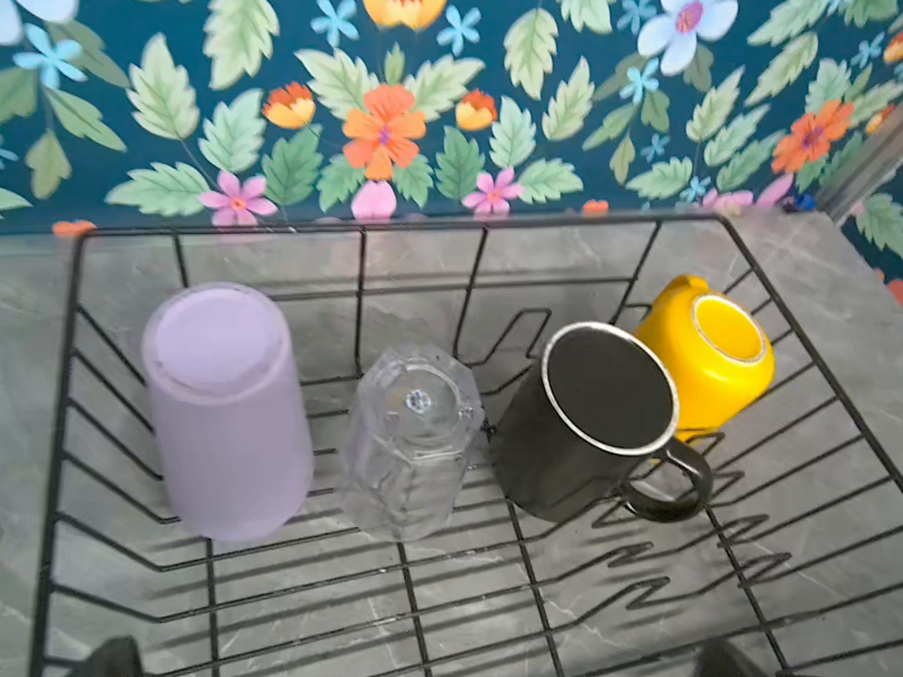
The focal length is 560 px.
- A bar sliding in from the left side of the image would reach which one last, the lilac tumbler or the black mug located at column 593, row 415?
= the black mug
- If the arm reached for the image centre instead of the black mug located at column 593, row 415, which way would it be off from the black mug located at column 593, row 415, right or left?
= left
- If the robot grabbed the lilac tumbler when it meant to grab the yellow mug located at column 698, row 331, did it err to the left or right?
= left
